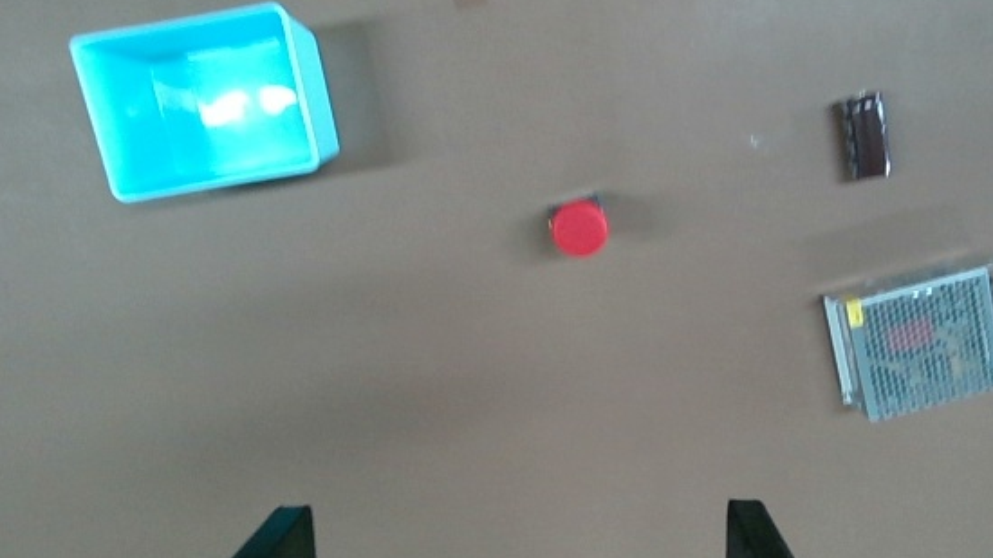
width across the red button: 4 cm
the cyan box at (x=322, y=118) / the red button at (x=580, y=228) distance: 20 cm
measured depth of the cyan box: 50 cm
